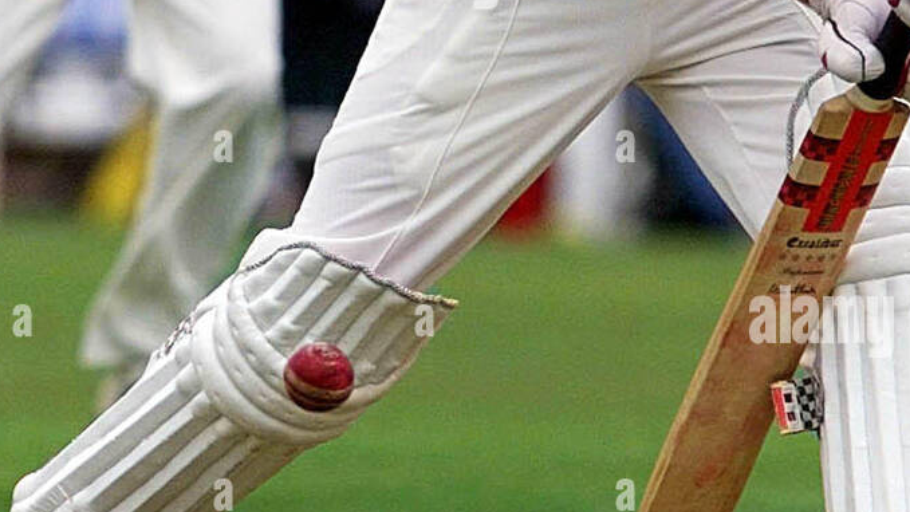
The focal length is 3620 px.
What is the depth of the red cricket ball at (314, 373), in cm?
507.4
